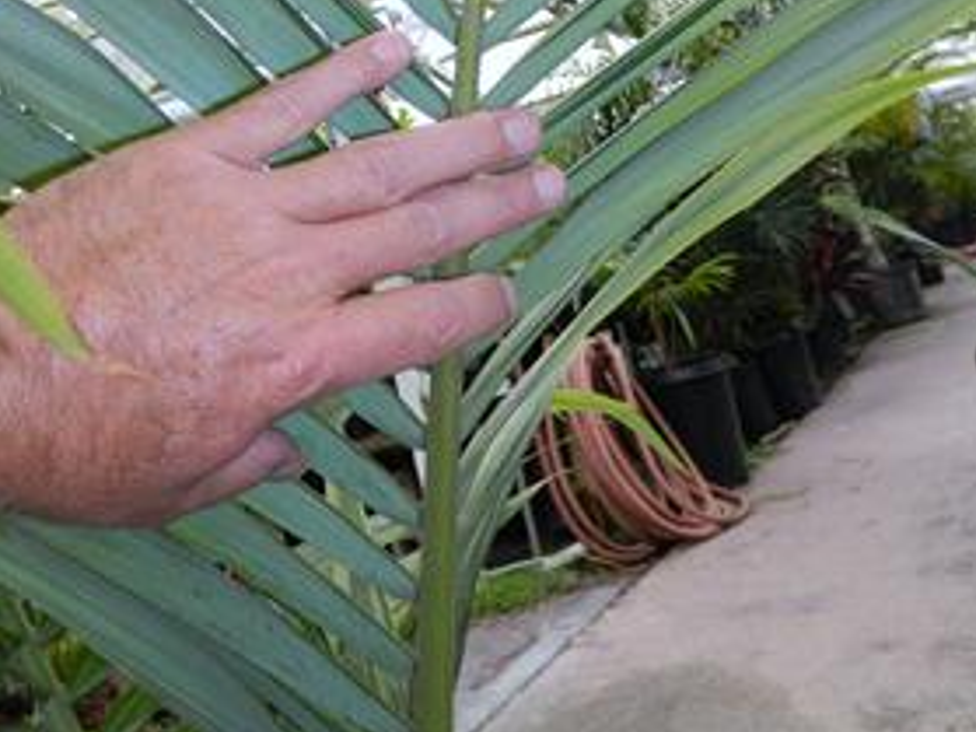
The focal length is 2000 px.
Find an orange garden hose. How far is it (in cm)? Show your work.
Position in the image: (624, 471)
Edge pixels: (568, 373), (669, 541)
Apparent size = sqrt((669 - 568)**2 + (541 - 373)**2) = 196 px
Real size ~ 48.2 cm
Distance from the camera = focal length * real size / apparent size = 2000 * 48.2 / 196 = 491.8 cm
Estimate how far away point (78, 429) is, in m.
1.93
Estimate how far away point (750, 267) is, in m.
6.15
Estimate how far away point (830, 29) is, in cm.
199.8
